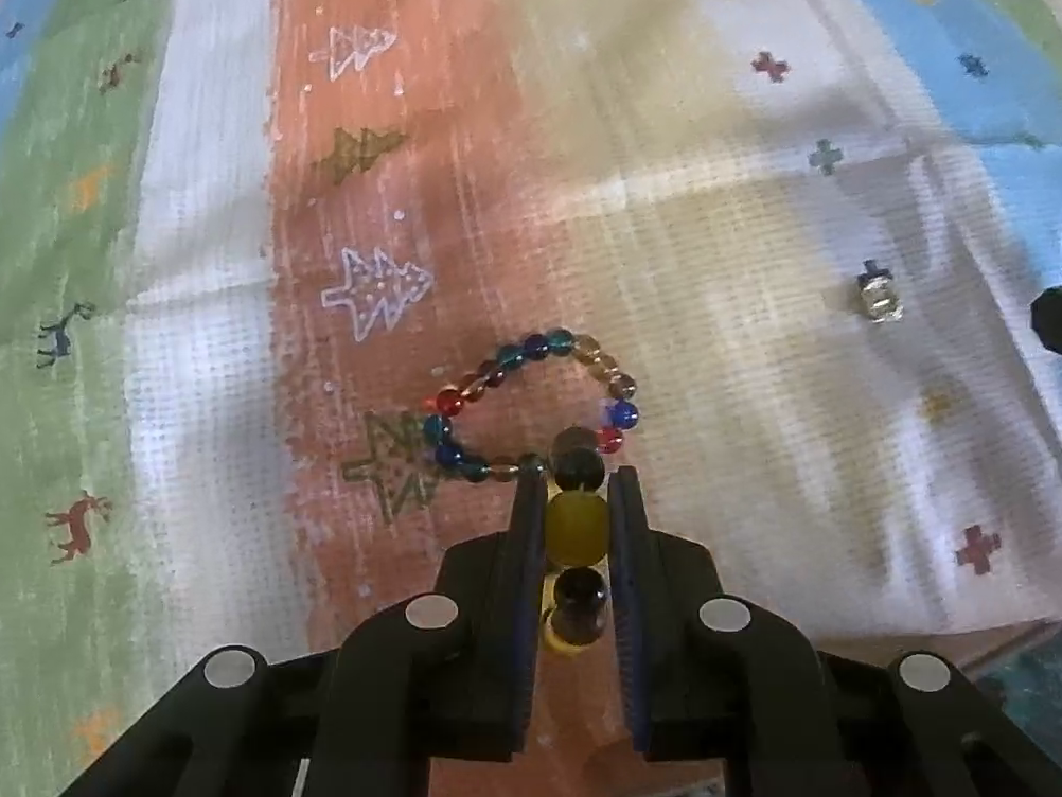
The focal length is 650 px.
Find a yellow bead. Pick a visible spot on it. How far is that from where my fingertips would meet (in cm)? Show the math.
Where the fingertips would meet: at (573, 502), depth ≈ 13.1 cm
Yellow bead: at (578, 520), depth ≈ 11.1 cm
Ahead = object depth − fingertip depth = 11.1 − 13.1 = -2.0 cm
Right of the fingertips ≈ 0.1 cm
Down from the fingertips ≈ -0.2 cm
Distance = √(ahead² + right² + down²) = √((-2.0)² + 0.1² + (-0.2)²) = 2.0 cm
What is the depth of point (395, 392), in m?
0.219
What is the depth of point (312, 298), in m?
0.231
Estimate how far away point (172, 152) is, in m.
0.255
